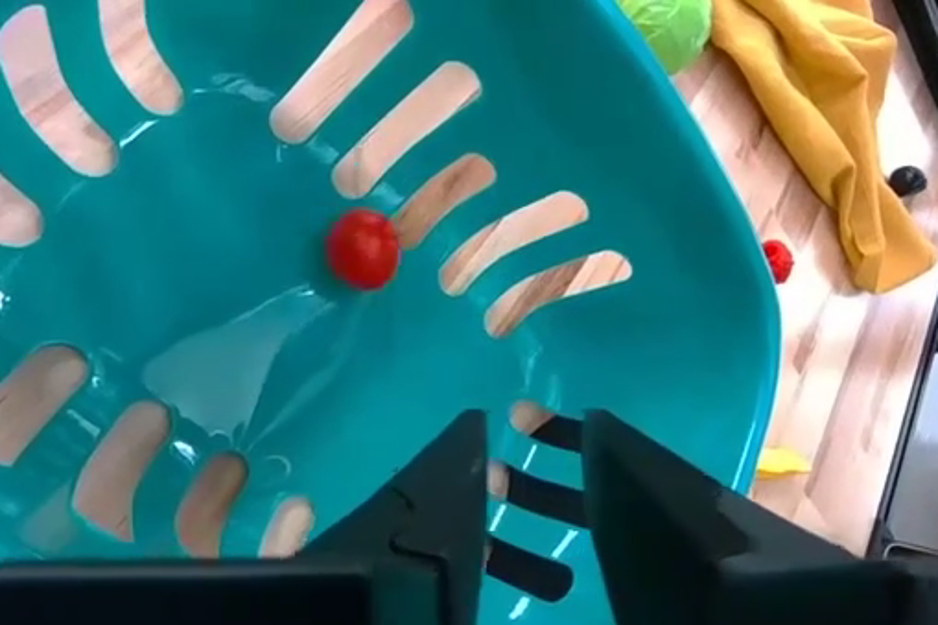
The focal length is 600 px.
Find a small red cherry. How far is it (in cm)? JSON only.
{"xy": [362, 238], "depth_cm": 20.1}
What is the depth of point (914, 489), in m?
2.642
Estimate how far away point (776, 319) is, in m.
0.186
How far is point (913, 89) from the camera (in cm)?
53.7
